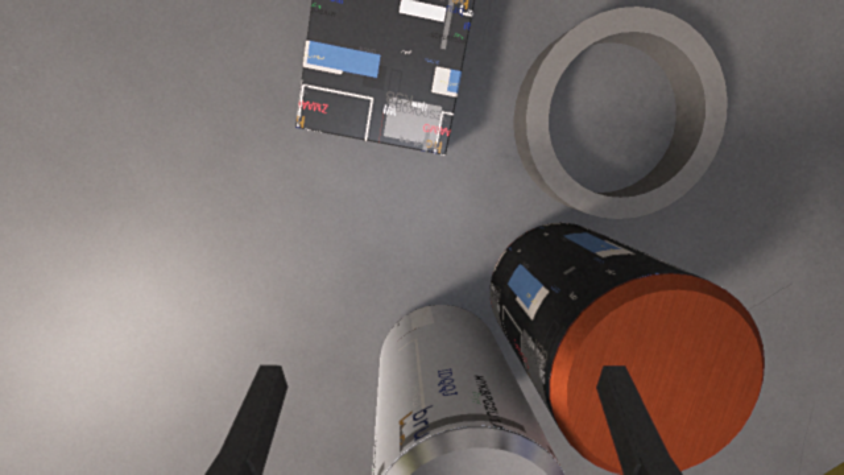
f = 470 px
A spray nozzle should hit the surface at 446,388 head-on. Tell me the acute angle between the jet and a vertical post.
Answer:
~90 deg
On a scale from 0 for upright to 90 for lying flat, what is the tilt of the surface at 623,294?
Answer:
~45 deg
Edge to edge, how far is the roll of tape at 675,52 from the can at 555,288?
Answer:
~0.8 cm
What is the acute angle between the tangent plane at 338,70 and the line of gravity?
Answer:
~90 deg
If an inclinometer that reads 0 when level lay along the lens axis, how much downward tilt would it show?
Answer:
~78 deg
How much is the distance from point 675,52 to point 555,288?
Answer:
~13.5 cm
